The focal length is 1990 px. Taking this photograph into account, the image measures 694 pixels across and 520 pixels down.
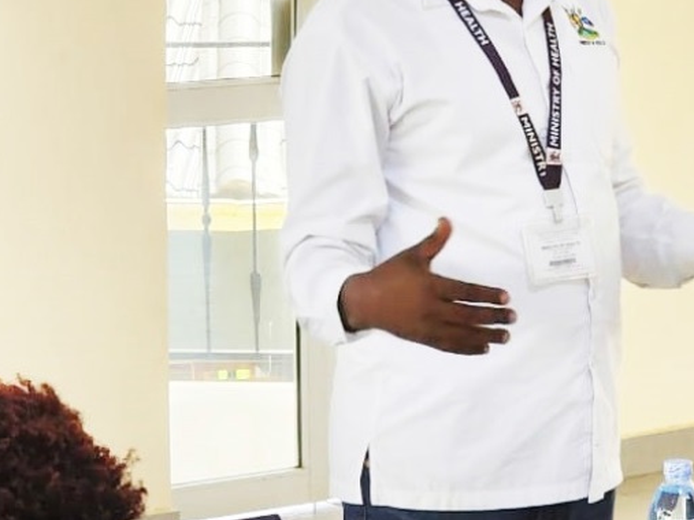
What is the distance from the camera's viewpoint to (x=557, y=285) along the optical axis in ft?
8.41

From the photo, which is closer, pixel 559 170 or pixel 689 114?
pixel 559 170

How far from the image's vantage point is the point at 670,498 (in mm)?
2514

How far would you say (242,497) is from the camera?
5.54 meters

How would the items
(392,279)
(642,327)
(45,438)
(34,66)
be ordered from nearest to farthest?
(45,438)
(392,279)
(34,66)
(642,327)

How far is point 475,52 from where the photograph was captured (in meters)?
2.56

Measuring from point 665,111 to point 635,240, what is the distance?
3.40m

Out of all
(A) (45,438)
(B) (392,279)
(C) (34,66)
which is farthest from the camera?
(C) (34,66)

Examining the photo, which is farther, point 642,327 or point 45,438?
point 642,327

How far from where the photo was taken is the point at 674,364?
616 centimetres

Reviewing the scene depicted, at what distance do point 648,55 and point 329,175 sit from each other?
3.68 metres

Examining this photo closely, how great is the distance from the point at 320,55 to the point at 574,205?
1.26 ft

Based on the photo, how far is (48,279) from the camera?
4936 millimetres

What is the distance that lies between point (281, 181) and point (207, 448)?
0.77 m

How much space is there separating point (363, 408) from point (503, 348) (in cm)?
20

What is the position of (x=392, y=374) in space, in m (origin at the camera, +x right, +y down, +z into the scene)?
(0.06, 0.15, 2.55)

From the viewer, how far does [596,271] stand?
8.53ft

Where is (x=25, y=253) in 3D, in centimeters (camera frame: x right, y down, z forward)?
(-78, -2, 490)

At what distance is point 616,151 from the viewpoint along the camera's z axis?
2.74m

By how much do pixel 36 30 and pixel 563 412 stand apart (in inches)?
103

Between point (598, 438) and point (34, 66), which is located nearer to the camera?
point (598, 438)

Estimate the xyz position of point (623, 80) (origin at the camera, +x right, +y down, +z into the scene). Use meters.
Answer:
(0.83, -0.54, 5.95)

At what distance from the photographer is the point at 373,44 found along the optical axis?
8.34ft
